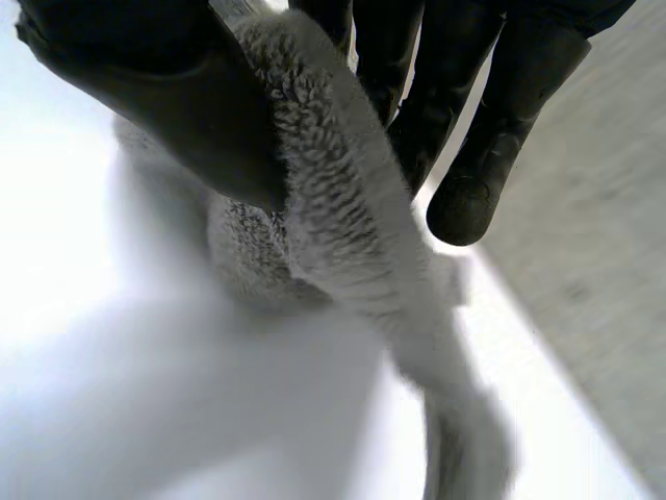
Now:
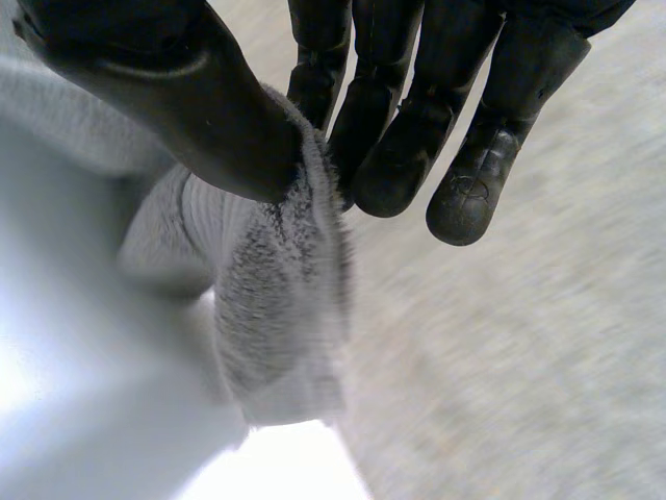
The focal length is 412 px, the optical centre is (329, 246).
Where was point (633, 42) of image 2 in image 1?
out of view
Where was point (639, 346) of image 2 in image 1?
out of view
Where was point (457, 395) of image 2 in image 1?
out of view
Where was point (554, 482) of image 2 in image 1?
out of view
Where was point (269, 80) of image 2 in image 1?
hidden
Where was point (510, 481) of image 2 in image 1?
out of view
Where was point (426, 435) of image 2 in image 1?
out of view
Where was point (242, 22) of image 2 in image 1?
out of view
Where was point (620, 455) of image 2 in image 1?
out of view
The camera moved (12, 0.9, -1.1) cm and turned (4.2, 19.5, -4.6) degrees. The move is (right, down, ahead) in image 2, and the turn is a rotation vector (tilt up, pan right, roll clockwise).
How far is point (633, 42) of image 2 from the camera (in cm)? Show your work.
Match in image 1: out of view, so can't triangulate
Depth ≈ 47.5 cm
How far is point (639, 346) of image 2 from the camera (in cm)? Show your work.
Match in image 1: out of view, so can't triangulate
Depth ≈ 45.4 cm
